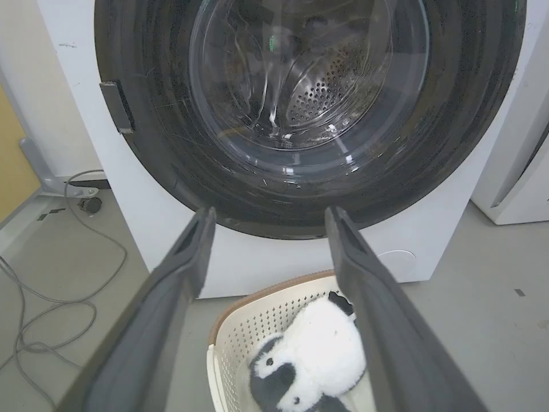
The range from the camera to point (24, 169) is 35 in.
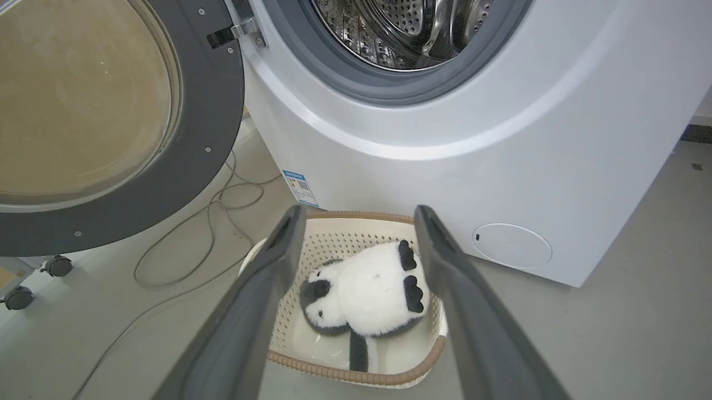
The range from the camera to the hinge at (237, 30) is 15 in.
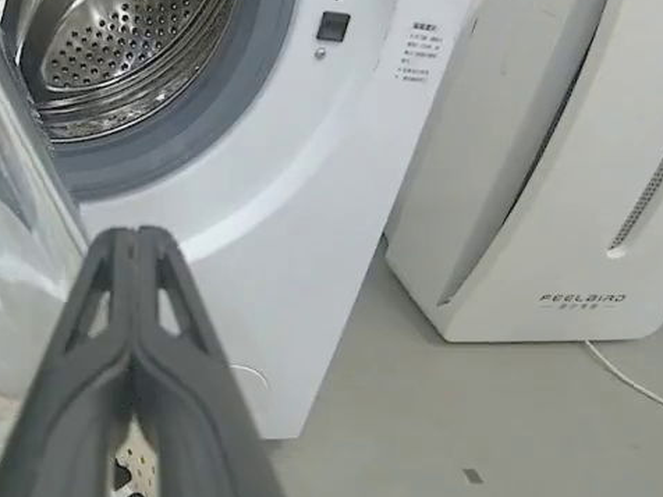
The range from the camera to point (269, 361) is 28 in.
